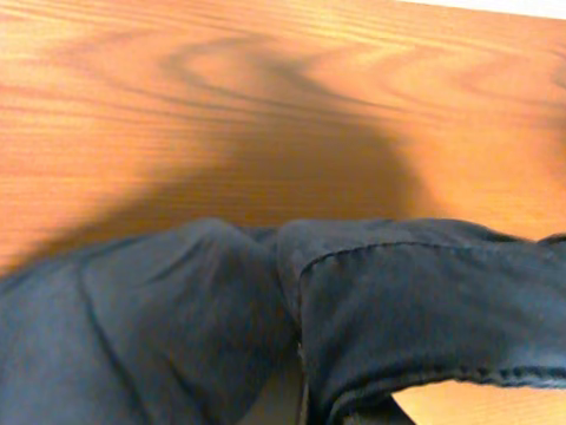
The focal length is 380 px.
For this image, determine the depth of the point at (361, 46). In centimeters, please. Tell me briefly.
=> It's about 40.3 centimetres away.
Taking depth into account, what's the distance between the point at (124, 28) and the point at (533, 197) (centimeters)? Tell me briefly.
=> Somewhere around 45.0 centimetres.
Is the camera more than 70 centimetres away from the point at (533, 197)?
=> No.
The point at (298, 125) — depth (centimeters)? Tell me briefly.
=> Somewhere near 37.2 centimetres.
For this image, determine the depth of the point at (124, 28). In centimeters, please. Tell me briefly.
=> It's roughly 36.8 centimetres from the lens.
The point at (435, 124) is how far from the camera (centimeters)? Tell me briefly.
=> Around 39.6 centimetres.
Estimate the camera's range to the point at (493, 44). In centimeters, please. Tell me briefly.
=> Estimated at 43.2 centimetres.
